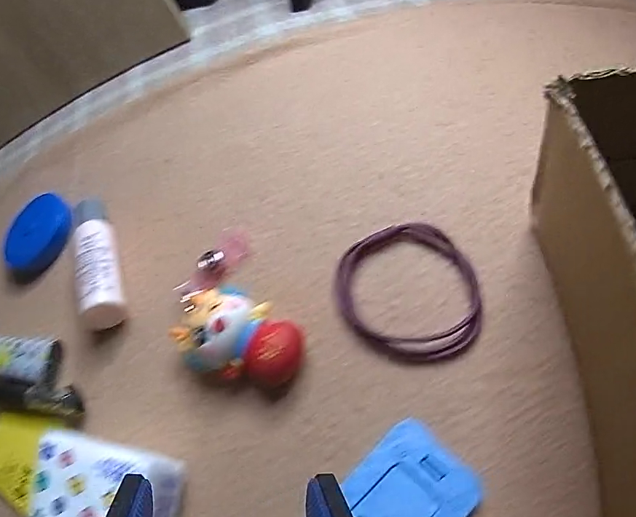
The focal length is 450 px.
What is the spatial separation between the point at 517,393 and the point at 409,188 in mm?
87

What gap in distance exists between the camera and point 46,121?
0.30 meters

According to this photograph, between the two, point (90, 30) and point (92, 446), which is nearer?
point (92, 446)

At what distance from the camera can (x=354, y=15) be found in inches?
9.96

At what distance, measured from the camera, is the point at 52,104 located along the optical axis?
0.30 m

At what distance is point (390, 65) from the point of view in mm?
217

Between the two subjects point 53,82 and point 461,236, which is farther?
point 53,82

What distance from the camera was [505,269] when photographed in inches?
5.99

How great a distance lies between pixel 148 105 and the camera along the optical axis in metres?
0.26

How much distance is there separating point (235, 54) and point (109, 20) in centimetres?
10.1

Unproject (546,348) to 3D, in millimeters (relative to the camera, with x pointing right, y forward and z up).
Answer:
(77, 136, -25)

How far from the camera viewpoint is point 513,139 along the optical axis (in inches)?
7.01

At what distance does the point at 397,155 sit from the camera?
0.613 ft

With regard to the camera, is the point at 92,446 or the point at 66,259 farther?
the point at 66,259

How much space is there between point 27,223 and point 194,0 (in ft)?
0.74

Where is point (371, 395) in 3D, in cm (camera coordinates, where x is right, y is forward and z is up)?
(1.8, 14.2, -4.4)

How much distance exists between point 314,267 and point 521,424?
9.2 cm
